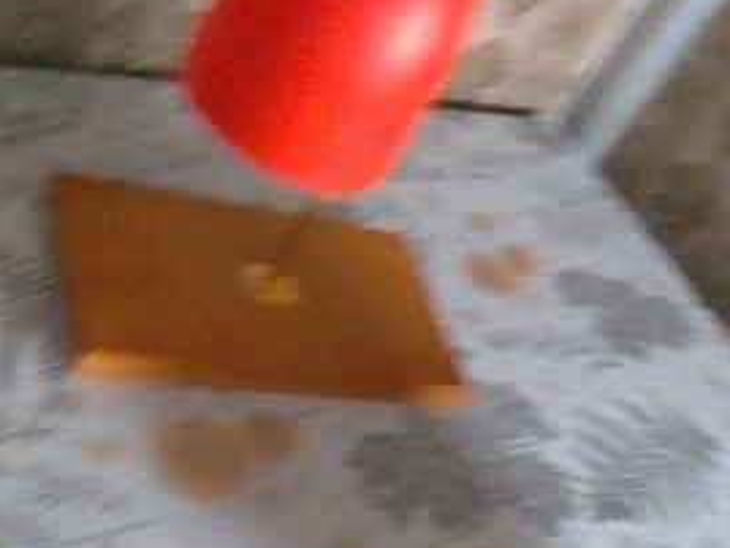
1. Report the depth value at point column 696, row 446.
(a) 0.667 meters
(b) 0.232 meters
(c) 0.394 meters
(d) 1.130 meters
a
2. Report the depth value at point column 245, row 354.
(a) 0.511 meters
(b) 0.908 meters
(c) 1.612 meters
a
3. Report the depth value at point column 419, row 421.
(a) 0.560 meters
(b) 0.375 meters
a
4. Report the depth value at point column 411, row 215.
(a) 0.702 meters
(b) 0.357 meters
a
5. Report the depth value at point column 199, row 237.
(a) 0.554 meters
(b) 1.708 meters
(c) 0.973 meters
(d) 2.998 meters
a
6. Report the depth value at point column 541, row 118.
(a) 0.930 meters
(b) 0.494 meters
a
